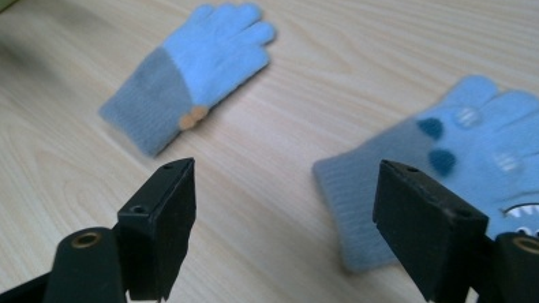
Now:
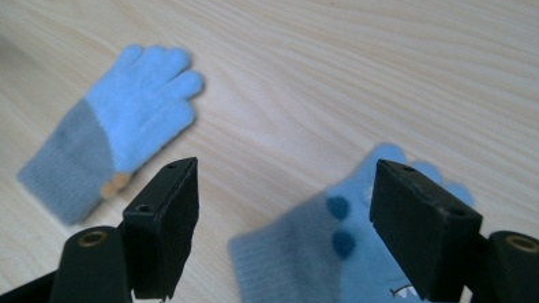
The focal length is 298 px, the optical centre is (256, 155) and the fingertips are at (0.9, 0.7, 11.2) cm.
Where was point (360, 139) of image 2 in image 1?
[443, 74]
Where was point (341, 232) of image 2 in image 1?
[438, 150]
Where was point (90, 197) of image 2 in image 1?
[169, 127]
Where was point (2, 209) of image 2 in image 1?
[79, 147]
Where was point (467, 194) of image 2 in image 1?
out of view
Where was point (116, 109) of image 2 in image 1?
[192, 54]
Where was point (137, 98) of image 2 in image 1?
[211, 45]
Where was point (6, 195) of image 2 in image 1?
[84, 136]
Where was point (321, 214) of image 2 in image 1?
[412, 135]
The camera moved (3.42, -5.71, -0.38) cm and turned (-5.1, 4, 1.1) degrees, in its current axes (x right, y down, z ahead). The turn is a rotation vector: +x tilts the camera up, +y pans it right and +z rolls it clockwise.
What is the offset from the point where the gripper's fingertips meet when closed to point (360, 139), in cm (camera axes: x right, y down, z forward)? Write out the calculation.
Match in image 1: (443, 74)
Lens distortion: small
Corrected for the turn = (443, 74) rotated by (5.1, -4, -1.1) degrees = (418, 45)
Disparity in y = 45 - 139 = -94 px
Pixels from centre = 45 - 155 = -110 px
Depth = (focal length × move down - pixels from centre × move ahead) / disparity = (298 × (-5.71) - (-110) × (-0.38)) / (-94) = (-1701.58 - 41.8) / (-94) = -1743.38 / (-94) = 18.5 cm
Right of the camera = (x - centre x) × depth / focal length = (360 - 256) × 18.5 / 298 = 6.5 cm
Down from the camera = (y - centre y) × depth / focal length = (139 - 155) × 18.5 / 298 = -1.0 cm
Offset = (right, down, depth) - fingertips = (6.5, -1.0, 18.5) - (0.9, 0.7, 11.2) = (5.6, -1.7, 7.3) cm
Between the fingers? no
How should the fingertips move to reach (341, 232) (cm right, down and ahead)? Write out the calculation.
Match in image 1: (438, 150)
Lens distortion: small
Corrected for the turn = (438, 150) rotated by (5.1, -4, -1.1) degrees = (411, 121)
Disparity in y = 121 - 232 = -111 px
Pixels from centre = 121 - 155 = -34 px
Depth = (focal length × move down - pixels from centre × move ahead) / disparity = (298 × (-5.71) - (-34) × (-0.38)) / (-111) = (-1701.58 - 12.92) / (-111) = -1714.5 / (-111) = 15.4 cm
Right of the camera = (x - centre x) × depth / focal length = (341 - 256) × 15.4 / 298 = 4.4 cm
Down from the camera = (y - centre y) × depth / focal length = (232 - 155) × 15.4 / 298 = 4.0 cm
Offset = (right, down, depth) - fingertips = (4.4, 4.0, 15.4) - (0.9, 0.7, 11.2) = (3.5, 3.3, 4.2) cm
Between the fingers? no
